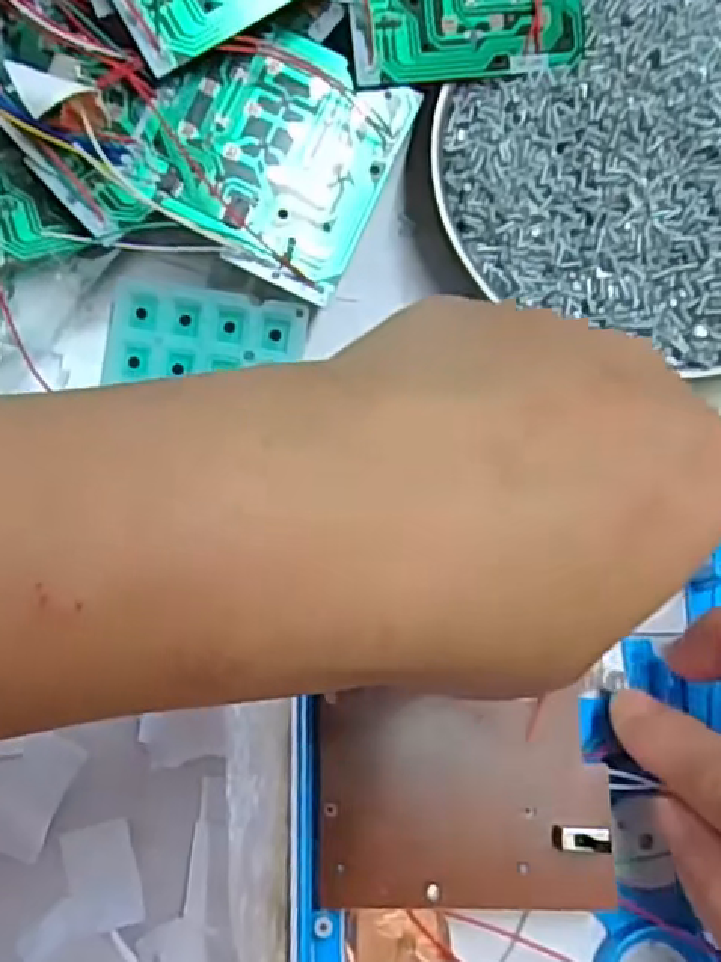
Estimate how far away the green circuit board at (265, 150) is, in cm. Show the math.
Edge pixels: (156, 93), (376, 203)
Actual size ≈ 7.3 cm
Size in pixels = √((376 − 156)² + (203 − 93)²) = 246 px
Focal length ≈ 920 px
Depth = focal length × actual size ÷ size in pixels = 920 × 7.3 ÷ 246 = 27.3 cm
